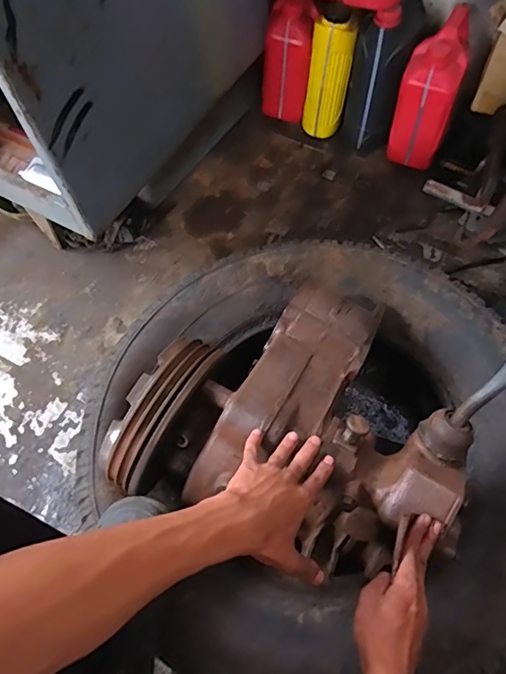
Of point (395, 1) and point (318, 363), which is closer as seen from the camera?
point (318, 363)

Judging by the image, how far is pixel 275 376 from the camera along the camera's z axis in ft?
2.078

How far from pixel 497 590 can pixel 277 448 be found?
321 millimetres

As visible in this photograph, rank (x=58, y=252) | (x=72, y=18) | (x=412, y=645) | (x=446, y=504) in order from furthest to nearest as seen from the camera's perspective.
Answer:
(x=58, y=252)
(x=72, y=18)
(x=446, y=504)
(x=412, y=645)

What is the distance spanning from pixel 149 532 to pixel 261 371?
302 mm

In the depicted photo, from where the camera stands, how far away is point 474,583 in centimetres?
61.3

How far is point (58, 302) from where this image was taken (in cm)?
105.3

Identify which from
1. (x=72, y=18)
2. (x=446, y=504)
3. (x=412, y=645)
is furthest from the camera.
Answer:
(x=72, y=18)

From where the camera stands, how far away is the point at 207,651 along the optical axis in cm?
61.1

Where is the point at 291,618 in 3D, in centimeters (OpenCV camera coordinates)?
(4.7, 34.3, 61.1)

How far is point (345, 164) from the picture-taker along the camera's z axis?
3.856 ft

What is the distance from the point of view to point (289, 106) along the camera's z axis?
1.200 m

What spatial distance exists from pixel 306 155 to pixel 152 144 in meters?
0.406

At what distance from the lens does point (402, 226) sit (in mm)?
1089

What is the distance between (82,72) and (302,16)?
0.572 meters

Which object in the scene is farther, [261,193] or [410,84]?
[261,193]

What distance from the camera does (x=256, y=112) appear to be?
1.235 metres

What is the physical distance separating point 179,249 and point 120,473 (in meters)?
0.612

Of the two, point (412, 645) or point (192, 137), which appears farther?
point (192, 137)

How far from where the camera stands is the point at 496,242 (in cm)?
104.3

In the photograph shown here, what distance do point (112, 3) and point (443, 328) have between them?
684 millimetres

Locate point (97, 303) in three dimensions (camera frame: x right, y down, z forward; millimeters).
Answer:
(-325, -70, 1047)

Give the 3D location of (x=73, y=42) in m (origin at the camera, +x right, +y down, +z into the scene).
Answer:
(-0.237, -0.389, 0.659)
